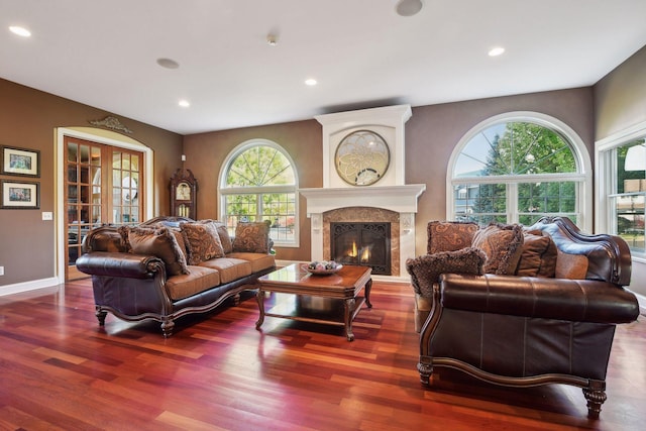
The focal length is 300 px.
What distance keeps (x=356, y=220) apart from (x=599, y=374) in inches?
138

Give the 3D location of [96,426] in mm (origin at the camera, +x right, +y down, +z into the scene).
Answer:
(-1123, 1046, 1478)

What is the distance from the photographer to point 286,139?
5.57m

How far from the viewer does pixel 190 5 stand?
7.95ft

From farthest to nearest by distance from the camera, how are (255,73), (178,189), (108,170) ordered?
(178,189), (108,170), (255,73)

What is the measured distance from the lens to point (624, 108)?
345cm

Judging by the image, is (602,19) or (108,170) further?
(108,170)

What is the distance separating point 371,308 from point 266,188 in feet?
11.1

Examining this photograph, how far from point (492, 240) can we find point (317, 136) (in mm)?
3778

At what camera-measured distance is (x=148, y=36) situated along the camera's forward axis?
2.85 m

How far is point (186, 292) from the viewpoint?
2.64m

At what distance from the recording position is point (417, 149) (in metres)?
4.81

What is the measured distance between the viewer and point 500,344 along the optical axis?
5.41 feet

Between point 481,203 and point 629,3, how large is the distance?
104 inches

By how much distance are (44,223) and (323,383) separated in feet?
15.3

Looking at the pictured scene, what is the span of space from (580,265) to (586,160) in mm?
3419

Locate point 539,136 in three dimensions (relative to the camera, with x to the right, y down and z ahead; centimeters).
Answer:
(318, -116, 438)

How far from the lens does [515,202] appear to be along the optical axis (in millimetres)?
4418

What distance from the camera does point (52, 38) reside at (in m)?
2.86

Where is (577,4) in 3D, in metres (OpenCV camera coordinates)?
(2.08, -1.72, 2.44)

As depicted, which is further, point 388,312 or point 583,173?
point 583,173

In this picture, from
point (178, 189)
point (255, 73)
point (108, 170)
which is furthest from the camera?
point (178, 189)

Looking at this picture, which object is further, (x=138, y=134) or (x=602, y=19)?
(x=138, y=134)
